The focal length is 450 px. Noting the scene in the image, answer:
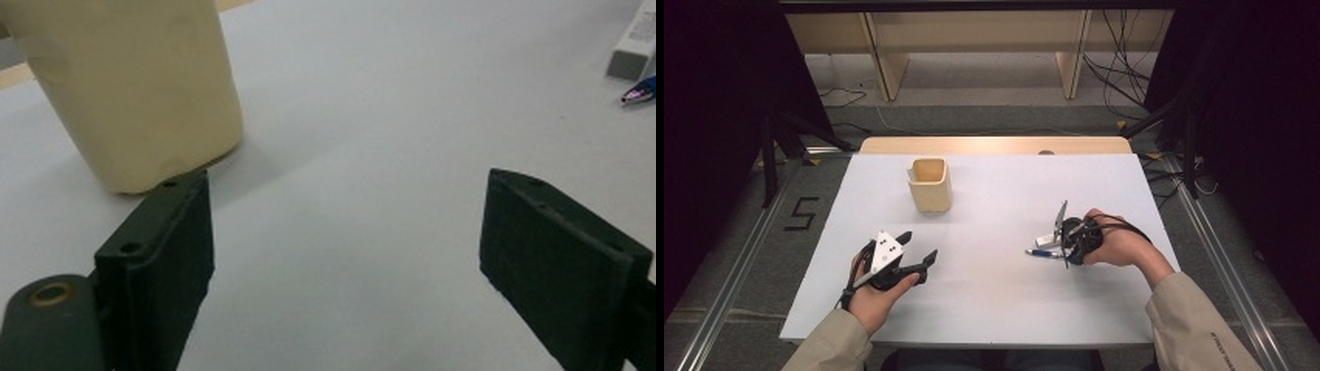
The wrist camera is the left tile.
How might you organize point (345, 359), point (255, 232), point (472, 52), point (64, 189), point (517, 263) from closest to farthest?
point (517, 263)
point (345, 359)
point (255, 232)
point (64, 189)
point (472, 52)

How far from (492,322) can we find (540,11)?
28.5cm

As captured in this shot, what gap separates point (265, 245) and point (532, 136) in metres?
0.154

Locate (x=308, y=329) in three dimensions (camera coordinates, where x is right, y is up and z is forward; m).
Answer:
(-0.008, -0.055, 0.172)

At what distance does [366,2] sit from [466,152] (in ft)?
0.713

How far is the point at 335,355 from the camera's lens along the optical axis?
164 mm

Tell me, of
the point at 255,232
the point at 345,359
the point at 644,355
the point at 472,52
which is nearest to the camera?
the point at 644,355

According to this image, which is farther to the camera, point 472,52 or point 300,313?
point 472,52

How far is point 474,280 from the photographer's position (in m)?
0.182

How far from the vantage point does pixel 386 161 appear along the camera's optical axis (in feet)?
0.779

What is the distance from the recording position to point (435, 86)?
0.938 feet

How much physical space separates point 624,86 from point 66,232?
0.322 m

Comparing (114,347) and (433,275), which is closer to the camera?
(114,347)

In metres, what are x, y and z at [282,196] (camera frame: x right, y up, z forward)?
(-0.023, -0.005, 0.225)

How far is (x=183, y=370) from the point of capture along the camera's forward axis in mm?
164

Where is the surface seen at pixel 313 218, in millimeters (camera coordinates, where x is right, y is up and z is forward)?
(-7, -15, 213)

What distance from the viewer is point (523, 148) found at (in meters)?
0.236

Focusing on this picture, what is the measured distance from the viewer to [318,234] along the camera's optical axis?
20.5 cm

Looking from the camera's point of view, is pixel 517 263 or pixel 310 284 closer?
pixel 517 263

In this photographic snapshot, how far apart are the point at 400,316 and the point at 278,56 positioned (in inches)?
8.96

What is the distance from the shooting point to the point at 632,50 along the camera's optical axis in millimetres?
259

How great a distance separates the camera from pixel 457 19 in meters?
0.353

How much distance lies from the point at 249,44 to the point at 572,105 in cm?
23.5
